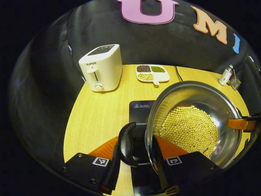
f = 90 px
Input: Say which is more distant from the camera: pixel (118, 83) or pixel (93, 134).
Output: pixel (118, 83)
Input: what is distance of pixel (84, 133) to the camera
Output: 232 millimeters
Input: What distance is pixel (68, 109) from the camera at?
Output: 473 millimeters
